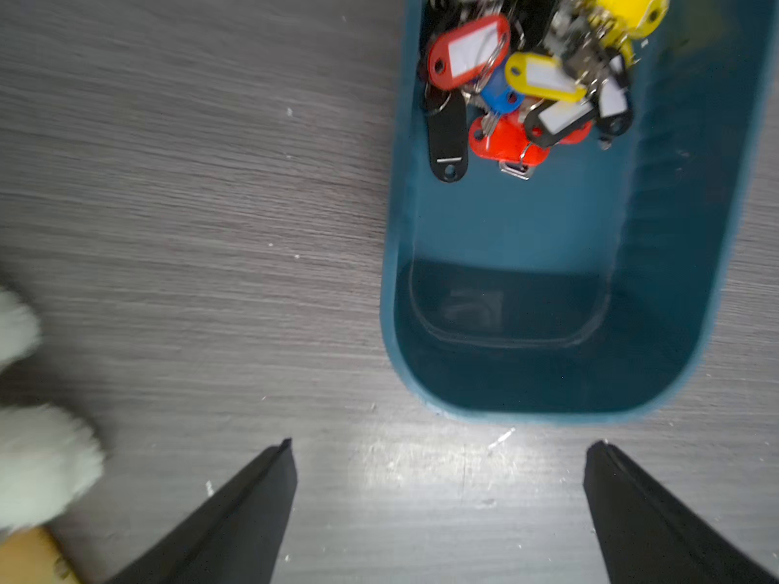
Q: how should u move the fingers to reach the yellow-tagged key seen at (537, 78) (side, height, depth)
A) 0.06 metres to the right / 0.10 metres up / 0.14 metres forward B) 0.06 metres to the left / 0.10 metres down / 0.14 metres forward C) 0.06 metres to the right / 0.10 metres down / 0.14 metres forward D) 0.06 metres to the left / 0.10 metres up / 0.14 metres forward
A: A) 0.06 metres to the right / 0.10 metres up / 0.14 metres forward
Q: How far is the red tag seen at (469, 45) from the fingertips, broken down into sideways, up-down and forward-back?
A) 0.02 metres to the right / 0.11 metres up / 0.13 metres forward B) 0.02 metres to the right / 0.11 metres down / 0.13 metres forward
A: A) 0.02 metres to the right / 0.11 metres up / 0.13 metres forward
